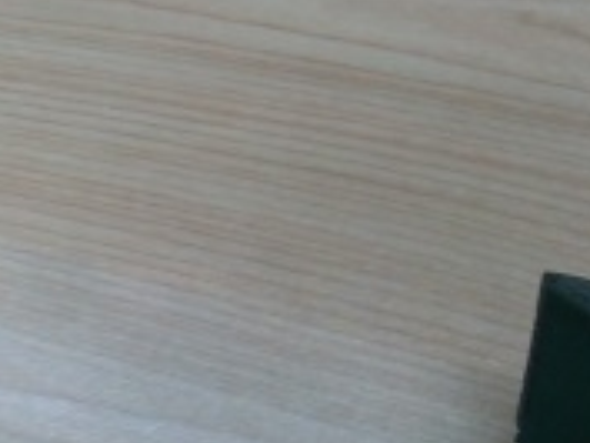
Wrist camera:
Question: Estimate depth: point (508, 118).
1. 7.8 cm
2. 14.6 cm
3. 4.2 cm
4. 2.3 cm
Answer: 2. 14.6 cm

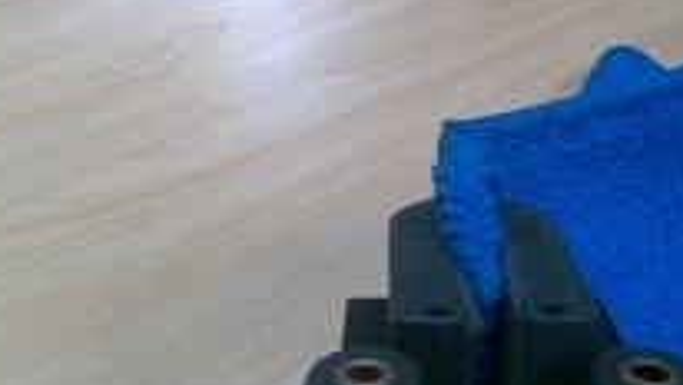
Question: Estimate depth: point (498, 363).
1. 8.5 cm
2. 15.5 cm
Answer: 1. 8.5 cm

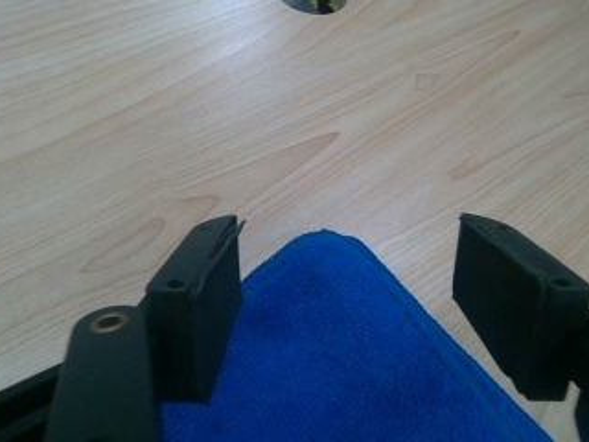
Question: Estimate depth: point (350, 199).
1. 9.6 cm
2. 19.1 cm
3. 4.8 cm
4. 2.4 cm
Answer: 2. 19.1 cm

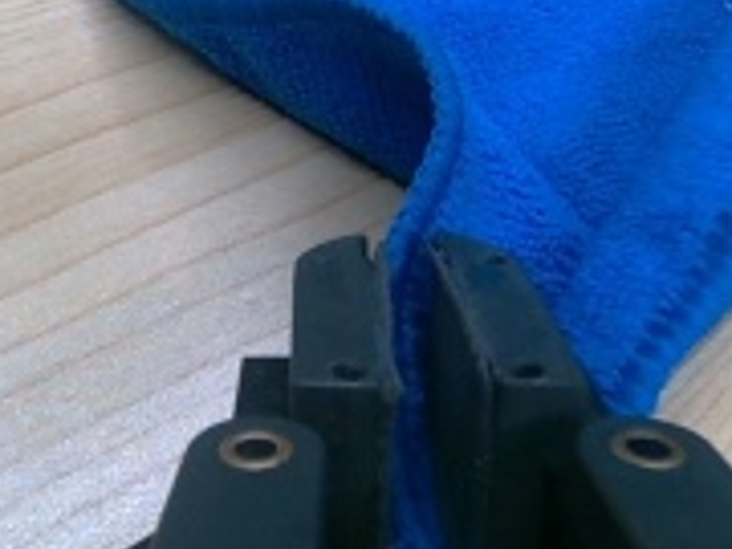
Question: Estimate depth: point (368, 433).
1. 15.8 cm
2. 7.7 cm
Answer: 2. 7.7 cm

